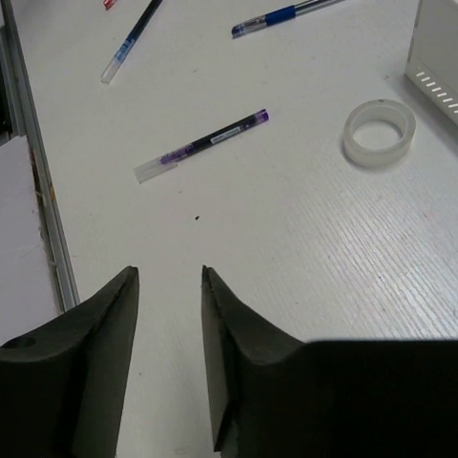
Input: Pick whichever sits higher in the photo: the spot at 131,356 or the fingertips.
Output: the fingertips
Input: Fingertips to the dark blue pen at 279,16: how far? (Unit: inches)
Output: 13.7 in
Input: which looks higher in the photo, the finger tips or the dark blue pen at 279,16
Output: the dark blue pen at 279,16
